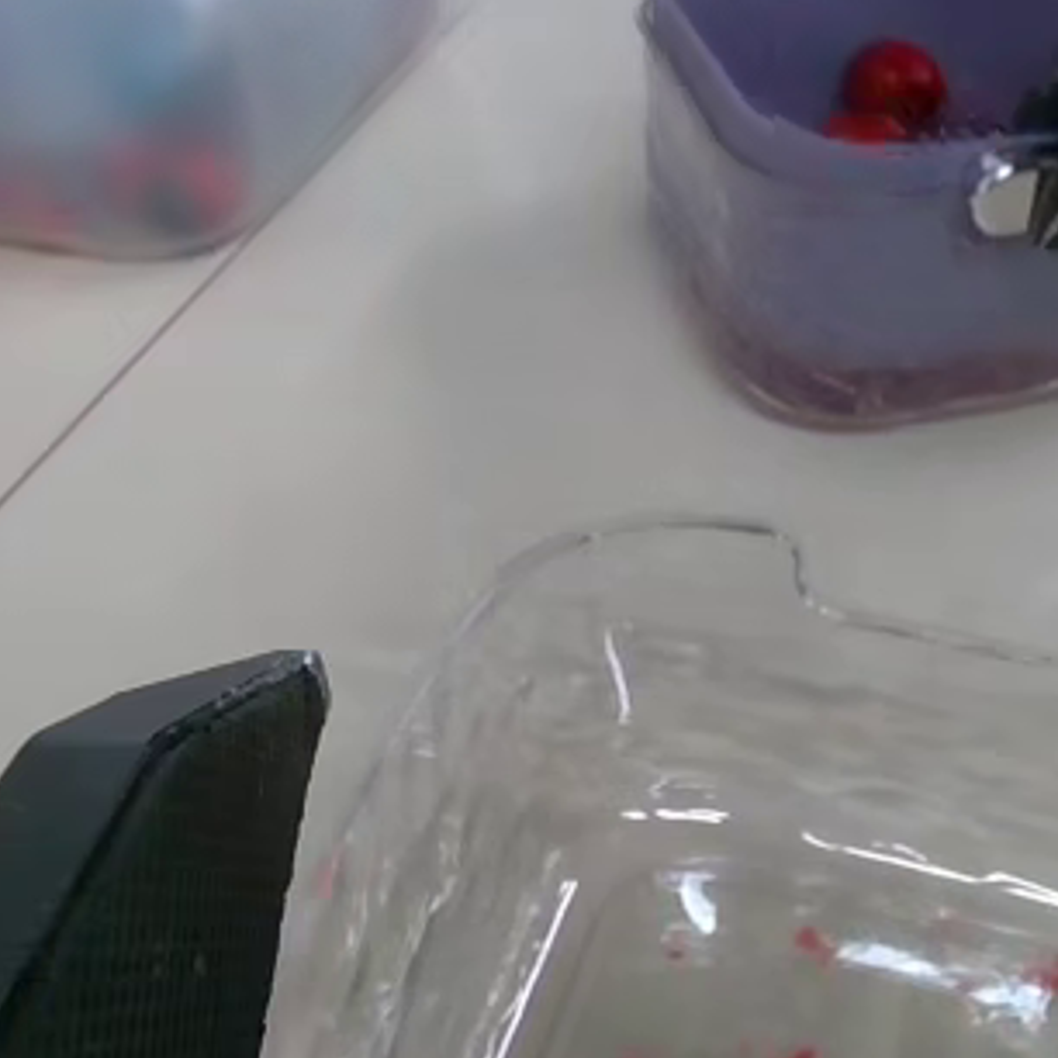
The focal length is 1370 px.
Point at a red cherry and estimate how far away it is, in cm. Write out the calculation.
Pixel: (890, 77)
Edge pixels: (847, 67), (947, 94)
Size in the image = sqrt((947 - 847)^2 + (94 - 67)^2) = 104 px
Actual size ≈ 3.3 cm
Distance = focal length * actual size / size in the image = 1370 * 3.3 / 104 = 43.5 cm
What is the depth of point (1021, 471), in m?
0.361
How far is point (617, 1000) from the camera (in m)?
0.253
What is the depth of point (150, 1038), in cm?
6.9
